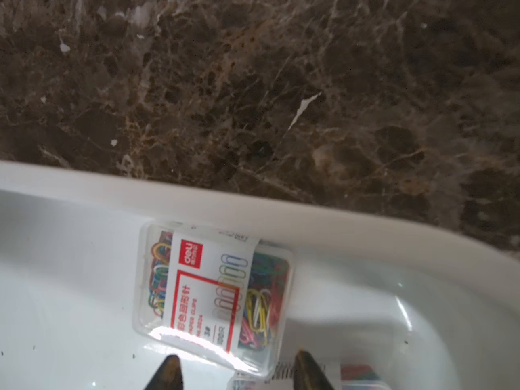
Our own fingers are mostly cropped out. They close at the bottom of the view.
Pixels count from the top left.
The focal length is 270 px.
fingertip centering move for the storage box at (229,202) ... left by 0.002 m, up by 0.064 m
